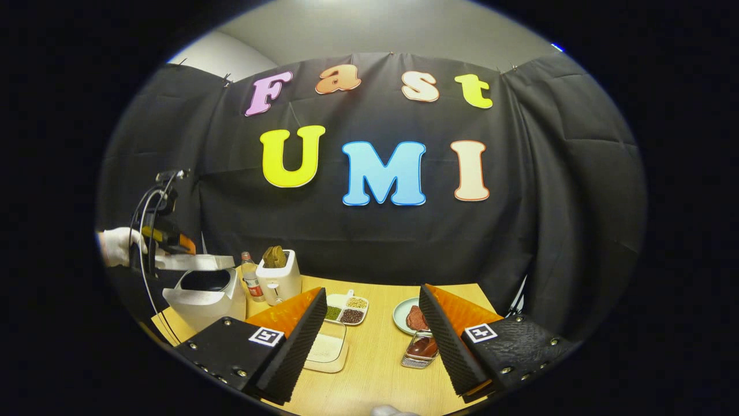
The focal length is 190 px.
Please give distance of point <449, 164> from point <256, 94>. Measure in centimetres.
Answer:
Roughly 112.7 centimeters
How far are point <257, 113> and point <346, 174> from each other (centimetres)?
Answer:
Roughly 66.6 centimeters
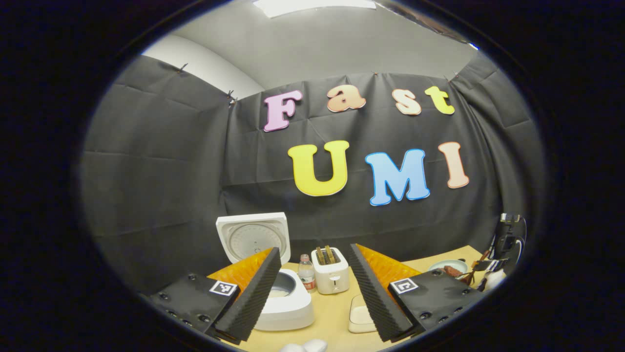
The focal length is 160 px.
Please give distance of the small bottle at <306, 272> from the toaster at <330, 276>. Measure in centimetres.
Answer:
Roughly 11.3 centimeters
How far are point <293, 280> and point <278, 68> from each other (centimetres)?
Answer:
Roughly 293.0 centimeters
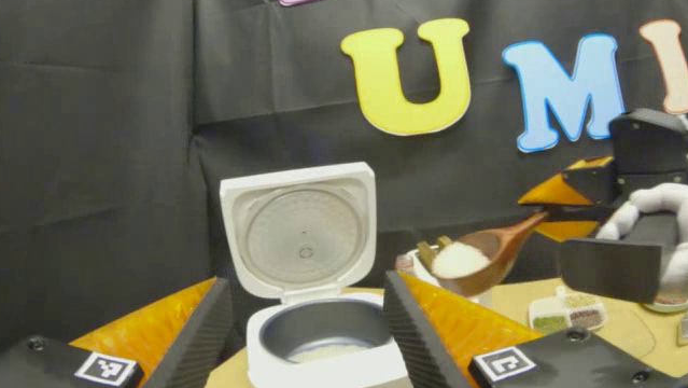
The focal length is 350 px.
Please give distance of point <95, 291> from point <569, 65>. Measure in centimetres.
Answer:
Roughly 143.8 centimeters
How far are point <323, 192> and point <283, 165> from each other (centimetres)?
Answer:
Roughly 48.5 centimeters
